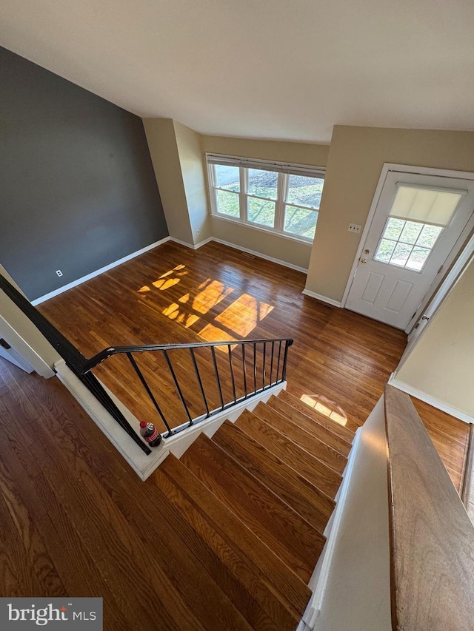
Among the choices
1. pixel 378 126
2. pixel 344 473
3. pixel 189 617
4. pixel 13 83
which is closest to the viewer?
pixel 189 617

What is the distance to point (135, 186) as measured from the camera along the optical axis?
4332 mm

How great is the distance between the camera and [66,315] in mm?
3527

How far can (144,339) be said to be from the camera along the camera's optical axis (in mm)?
3145

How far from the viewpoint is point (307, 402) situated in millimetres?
2521

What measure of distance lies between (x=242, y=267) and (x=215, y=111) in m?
2.23

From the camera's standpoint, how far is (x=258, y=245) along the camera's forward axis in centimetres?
462

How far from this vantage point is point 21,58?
276cm

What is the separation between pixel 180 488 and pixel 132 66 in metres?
3.57

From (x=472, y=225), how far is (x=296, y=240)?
220 centimetres

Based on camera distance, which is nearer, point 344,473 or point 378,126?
point 344,473

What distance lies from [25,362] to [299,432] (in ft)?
6.92

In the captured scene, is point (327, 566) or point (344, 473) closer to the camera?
point (327, 566)

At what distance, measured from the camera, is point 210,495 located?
128 cm

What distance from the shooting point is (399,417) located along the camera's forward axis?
939 millimetres

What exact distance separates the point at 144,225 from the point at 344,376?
4335mm

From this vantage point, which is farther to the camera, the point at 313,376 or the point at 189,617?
the point at 313,376

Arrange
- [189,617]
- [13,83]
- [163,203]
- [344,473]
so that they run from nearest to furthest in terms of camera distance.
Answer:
[189,617] → [344,473] → [13,83] → [163,203]

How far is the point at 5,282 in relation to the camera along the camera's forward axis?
4.81 feet

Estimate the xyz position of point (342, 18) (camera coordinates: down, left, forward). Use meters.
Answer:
(-1.61, -0.57, 1.32)

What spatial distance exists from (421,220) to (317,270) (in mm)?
1328

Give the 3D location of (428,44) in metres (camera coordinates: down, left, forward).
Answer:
(-1.48, -1.04, 1.34)

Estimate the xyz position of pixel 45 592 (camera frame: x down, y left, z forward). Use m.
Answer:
(1.14, 0.78, 1.00)
